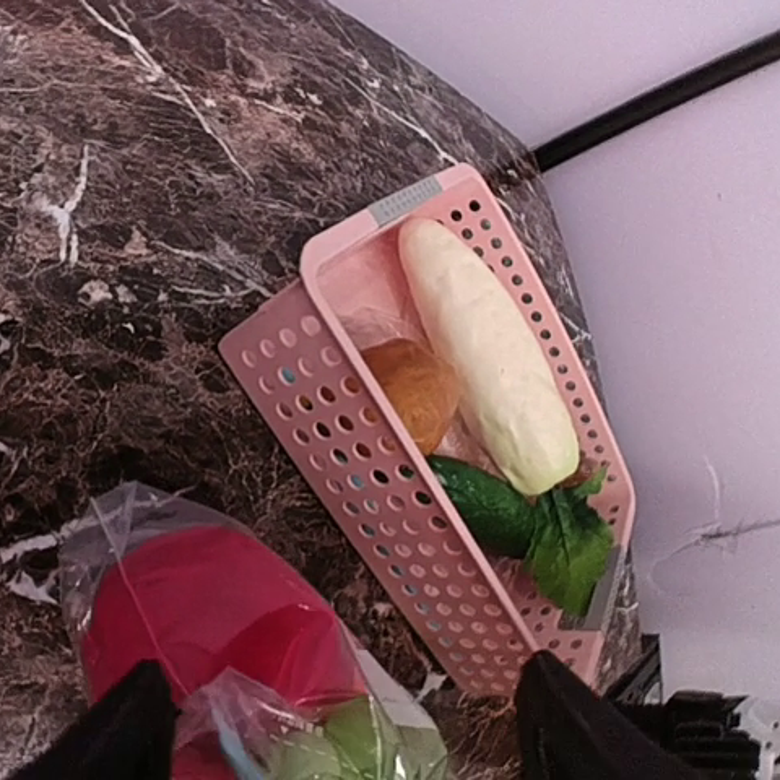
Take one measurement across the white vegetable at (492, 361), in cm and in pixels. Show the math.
Physical span ≈ 18.8 cm
Edges: (430, 220), (549, 489)
Span in pixels = √((549 - 430)² + (489 - 220)²) = 294 px
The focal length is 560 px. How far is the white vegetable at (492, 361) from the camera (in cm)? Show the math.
Depth = focal length · physical span / span in pixels = 560 · 18.8 / 294 = 35.8 cm
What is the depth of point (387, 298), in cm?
37.2
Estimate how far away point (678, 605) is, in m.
0.606
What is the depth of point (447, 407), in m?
0.281
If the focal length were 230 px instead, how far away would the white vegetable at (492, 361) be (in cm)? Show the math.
Depth = focal length · physical span / span in pixels = 230 · 18.8 / 294 = 14.7 cm
